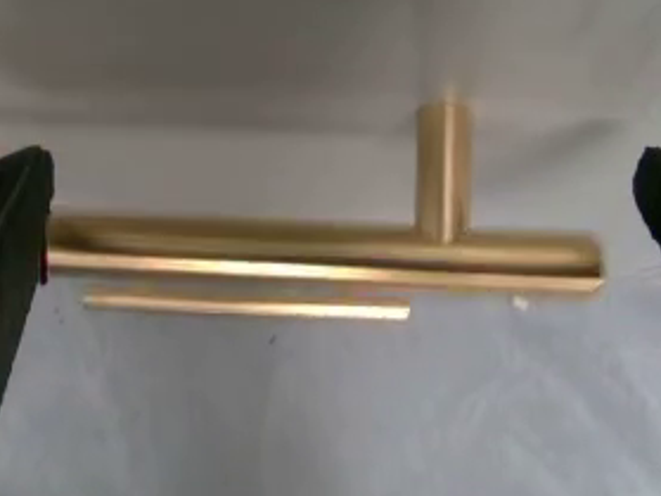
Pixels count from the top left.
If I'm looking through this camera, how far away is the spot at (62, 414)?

Roughly 51.4 cm from the viewpoint.

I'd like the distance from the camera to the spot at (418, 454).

I'd say 51.5 cm.

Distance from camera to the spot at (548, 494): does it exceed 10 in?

Yes.

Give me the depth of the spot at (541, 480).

51.7 cm.

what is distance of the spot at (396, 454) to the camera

51.5 cm from the camera.

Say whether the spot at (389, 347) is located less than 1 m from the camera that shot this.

Yes.

